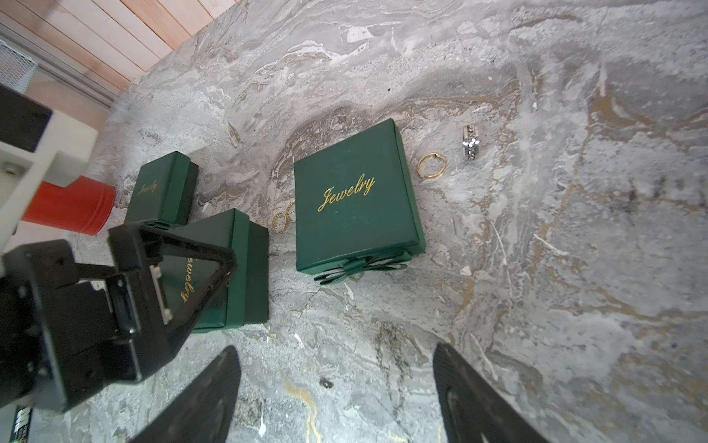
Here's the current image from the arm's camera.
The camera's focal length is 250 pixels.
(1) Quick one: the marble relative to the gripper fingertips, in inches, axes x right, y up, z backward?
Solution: [4.7, 0.8, -1.5]
